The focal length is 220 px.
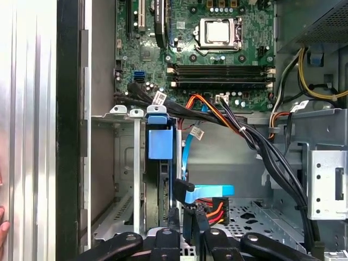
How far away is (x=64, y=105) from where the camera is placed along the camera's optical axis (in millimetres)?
175

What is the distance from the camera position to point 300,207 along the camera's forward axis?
0.707 feet

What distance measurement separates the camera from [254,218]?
29.0 cm

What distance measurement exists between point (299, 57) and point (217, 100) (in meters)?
0.14

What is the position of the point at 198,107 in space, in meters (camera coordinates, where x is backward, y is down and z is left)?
(-0.326, -0.039, -0.037)

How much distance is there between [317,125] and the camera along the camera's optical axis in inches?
8.97

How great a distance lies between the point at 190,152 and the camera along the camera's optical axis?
0.35 metres

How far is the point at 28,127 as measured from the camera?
352 millimetres

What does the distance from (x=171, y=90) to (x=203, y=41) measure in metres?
0.09

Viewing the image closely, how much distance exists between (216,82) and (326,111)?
5.40 inches

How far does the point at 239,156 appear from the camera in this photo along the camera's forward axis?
34.9 cm

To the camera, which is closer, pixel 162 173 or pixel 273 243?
pixel 273 243

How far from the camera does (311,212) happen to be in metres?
0.19

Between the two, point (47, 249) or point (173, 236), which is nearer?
point (173, 236)

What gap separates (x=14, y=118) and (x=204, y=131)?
1.034ft

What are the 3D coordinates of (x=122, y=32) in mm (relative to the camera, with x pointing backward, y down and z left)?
(-331, -156, 79)

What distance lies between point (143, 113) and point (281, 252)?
0.14m

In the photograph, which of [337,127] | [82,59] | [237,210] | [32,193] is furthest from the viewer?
[32,193]

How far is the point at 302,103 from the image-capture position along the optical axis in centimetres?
25.7

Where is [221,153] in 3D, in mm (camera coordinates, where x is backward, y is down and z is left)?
(-349, 33, -76)

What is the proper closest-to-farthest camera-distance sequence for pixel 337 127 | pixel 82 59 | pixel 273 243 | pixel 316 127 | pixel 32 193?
pixel 273 243, pixel 82 59, pixel 337 127, pixel 316 127, pixel 32 193

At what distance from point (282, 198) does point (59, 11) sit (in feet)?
1.13

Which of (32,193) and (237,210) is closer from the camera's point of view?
(237,210)
